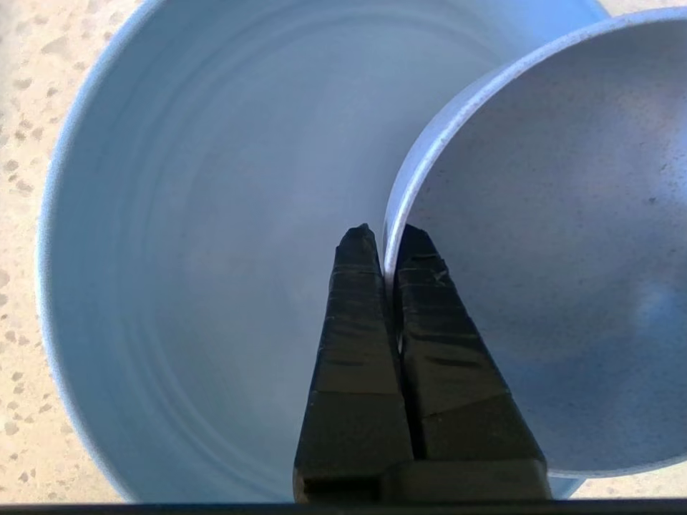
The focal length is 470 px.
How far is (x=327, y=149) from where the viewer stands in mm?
173

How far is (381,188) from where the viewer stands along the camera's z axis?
0.575 feet

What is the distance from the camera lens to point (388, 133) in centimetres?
17.7

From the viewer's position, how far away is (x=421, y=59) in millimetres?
174

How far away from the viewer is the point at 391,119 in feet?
0.58

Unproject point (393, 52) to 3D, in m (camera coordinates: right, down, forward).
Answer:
(0.018, -0.075, 0.173)

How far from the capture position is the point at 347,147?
175 mm

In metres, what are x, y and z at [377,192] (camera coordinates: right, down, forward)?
(0.012, -0.024, 0.175)

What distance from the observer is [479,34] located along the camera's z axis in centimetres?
17.1

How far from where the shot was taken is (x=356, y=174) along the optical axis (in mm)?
174

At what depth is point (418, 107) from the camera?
6.97 inches
